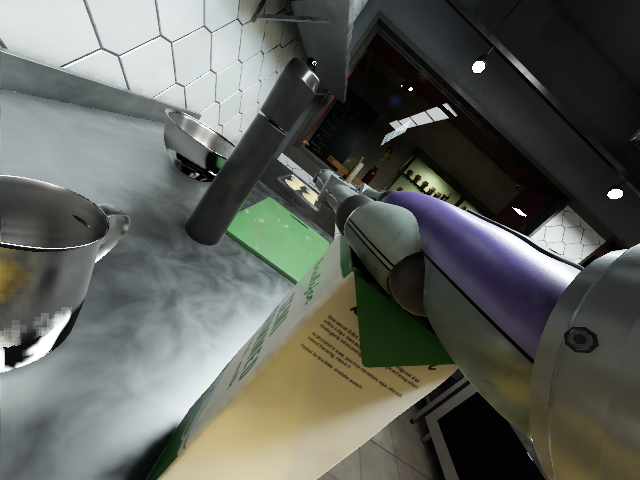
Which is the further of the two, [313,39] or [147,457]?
[313,39]

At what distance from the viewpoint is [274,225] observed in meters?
0.673

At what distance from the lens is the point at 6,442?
151 mm

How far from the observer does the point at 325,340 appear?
0.345ft

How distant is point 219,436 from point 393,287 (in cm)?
12.2

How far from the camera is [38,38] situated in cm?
41.2

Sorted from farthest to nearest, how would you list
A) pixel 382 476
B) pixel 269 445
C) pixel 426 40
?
pixel 426 40, pixel 382 476, pixel 269 445

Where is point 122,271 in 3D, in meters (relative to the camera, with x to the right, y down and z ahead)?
(-0.228, 0.036, 0.289)

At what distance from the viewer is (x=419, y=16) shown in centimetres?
172.0

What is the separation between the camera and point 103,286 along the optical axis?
0.858 feet

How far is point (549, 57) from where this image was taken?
68.23 inches

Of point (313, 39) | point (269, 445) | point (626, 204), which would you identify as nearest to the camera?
point (269, 445)

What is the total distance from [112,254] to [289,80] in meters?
0.313

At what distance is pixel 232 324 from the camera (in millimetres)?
333

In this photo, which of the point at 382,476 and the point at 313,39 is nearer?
the point at 313,39

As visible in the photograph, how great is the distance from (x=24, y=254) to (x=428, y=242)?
20.5cm

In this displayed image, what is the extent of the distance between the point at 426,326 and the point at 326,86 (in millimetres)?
2012

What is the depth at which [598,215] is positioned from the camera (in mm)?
2019

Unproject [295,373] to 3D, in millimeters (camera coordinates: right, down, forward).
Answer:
(-11, 59, 112)

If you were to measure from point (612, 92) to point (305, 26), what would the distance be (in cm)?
224.4

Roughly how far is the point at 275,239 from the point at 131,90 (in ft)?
1.692

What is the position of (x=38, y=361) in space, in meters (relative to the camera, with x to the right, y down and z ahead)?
(-0.210, 0.091, 0.187)
